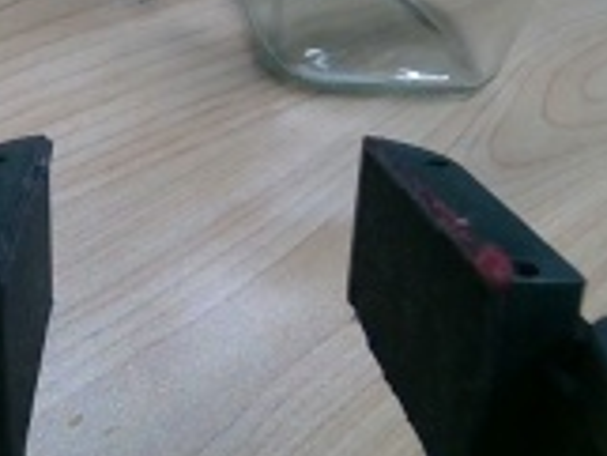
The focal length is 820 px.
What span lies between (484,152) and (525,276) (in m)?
0.159

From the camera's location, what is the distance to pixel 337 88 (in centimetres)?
23.6

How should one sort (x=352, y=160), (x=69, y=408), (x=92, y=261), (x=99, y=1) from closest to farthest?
(x=69, y=408) → (x=92, y=261) → (x=352, y=160) → (x=99, y=1)

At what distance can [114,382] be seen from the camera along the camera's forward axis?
154 millimetres

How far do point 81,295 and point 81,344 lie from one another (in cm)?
1.2

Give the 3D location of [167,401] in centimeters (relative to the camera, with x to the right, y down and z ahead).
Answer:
(-2.6, 3.2, 15.5)

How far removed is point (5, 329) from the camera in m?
0.072

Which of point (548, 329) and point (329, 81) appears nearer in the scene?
point (548, 329)

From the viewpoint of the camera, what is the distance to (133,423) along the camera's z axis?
149 mm

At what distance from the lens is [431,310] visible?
0.289 ft

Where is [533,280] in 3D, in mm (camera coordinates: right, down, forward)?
(19, 4, 76)

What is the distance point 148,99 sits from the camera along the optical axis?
21.3 cm

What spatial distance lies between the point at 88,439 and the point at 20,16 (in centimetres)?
13.4

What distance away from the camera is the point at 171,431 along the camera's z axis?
15.1 cm

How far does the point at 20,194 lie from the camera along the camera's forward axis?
0.274 ft

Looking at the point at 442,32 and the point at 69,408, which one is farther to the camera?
the point at 442,32

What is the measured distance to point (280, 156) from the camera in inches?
8.28

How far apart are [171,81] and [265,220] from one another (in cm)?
5.4

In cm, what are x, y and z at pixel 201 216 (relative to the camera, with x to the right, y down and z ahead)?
(-2.4, -0.3, 18.9)

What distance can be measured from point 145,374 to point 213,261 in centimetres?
3.3

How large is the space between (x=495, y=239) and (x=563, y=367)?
1.3 cm

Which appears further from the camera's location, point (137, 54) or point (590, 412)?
point (137, 54)

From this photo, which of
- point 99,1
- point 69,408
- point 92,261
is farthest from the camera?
point 99,1
